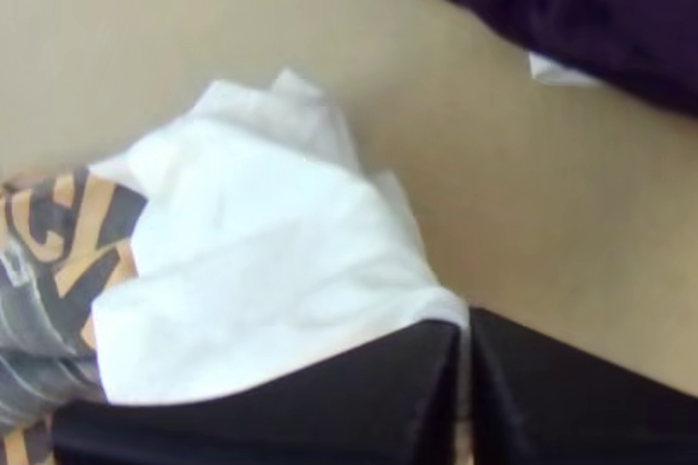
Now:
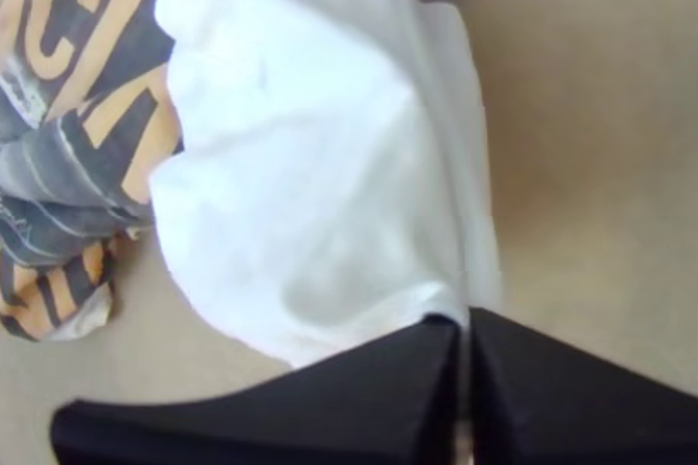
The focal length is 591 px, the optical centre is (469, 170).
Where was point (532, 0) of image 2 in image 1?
[465, 298]
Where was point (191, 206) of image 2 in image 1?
moved
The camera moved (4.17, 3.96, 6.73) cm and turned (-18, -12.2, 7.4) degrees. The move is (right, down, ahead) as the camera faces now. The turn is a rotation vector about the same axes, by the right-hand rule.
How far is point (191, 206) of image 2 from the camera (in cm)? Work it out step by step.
Same point in image 1: it moved, so can't triangulate
Depth by eye ≈ 14.8 cm
